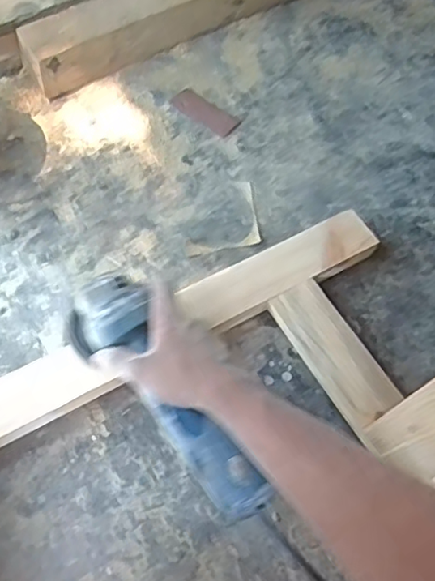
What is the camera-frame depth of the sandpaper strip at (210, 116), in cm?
88.3
